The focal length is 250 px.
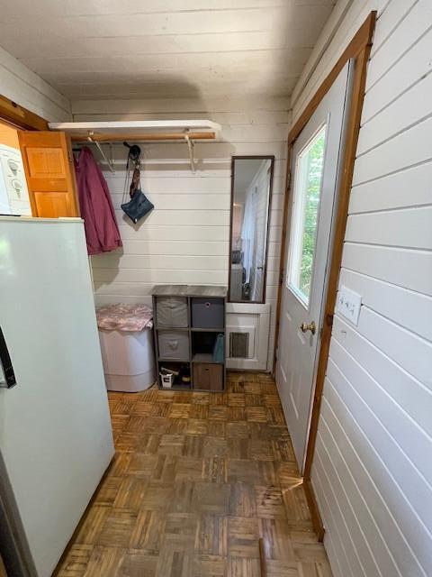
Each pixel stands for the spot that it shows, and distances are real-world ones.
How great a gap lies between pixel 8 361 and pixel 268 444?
1612mm

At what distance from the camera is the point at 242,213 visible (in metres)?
2.18

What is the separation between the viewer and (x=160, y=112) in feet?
6.64

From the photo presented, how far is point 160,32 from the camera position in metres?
1.32

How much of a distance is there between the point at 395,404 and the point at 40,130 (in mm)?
2539

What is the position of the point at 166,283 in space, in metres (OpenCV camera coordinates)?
(-0.47, -0.05, 2.36)

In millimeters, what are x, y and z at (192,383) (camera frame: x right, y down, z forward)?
(-219, 872, 2264)

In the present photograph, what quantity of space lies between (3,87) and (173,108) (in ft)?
3.62

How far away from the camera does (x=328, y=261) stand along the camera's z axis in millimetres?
1119

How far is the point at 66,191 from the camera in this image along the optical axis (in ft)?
5.88

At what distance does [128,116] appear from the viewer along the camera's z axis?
204 cm

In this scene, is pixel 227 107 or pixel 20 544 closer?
pixel 20 544

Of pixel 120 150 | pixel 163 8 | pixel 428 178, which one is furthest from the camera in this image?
pixel 120 150

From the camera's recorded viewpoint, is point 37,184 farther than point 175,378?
No

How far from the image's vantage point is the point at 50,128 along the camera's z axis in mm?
1790

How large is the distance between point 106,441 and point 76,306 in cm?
87

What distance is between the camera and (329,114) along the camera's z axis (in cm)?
114

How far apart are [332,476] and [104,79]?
273 cm

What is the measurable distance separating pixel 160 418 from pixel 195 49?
2485 mm

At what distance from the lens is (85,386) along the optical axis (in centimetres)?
124

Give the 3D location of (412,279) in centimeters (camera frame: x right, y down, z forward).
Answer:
(52, -2, 65)

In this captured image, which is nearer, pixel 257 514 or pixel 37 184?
pixel 257 514

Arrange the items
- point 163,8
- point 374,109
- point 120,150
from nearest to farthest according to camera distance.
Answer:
1. point 374,109
2. point 163,8
3. point 120,150
